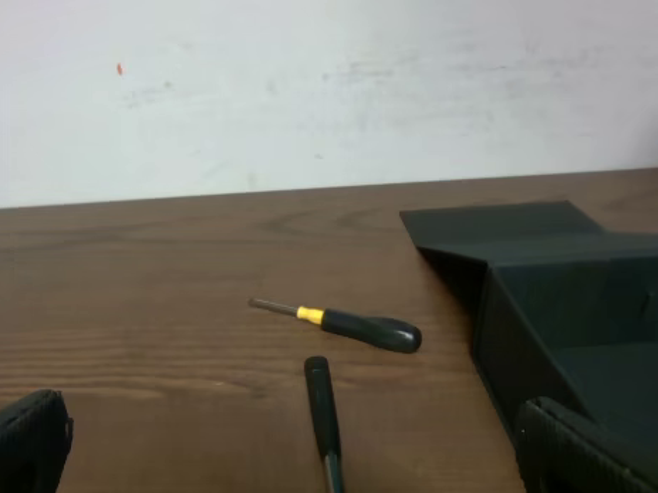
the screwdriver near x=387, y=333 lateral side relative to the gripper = right
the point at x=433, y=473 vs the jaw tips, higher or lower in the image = lower
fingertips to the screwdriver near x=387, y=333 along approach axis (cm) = 21
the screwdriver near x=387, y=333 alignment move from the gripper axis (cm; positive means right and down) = 7, 13
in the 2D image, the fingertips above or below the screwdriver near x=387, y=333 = below
